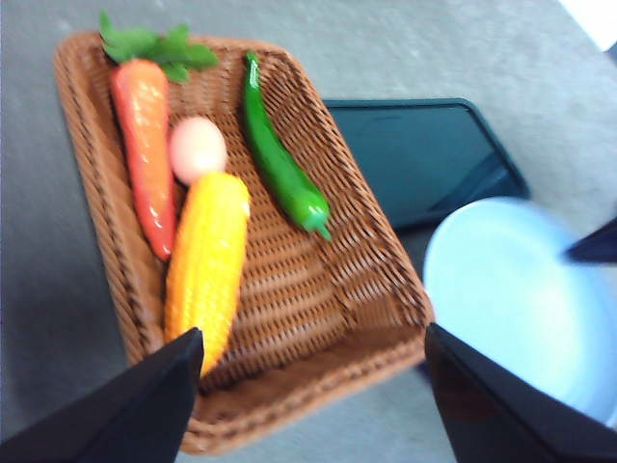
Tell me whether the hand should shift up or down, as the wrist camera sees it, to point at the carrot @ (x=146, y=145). Up
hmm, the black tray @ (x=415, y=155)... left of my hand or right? Right
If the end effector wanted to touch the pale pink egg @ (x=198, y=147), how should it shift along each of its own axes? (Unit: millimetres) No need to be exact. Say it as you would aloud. Eighty-nine millimetres to the left; sixteen millimetres up; two hundred twenty-five millimetres forward
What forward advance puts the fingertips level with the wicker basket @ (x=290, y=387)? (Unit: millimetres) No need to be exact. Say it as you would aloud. One hundred seven millimetres
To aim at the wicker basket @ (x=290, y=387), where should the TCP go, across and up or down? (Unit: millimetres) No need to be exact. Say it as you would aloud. Sixteen millimetres to the left; one hundred six millimetres down
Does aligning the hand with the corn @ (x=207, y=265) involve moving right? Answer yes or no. No
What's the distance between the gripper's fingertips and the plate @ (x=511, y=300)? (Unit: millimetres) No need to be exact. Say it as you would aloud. Three hundred sixty-four millimetres
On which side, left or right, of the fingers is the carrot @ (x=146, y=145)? Left
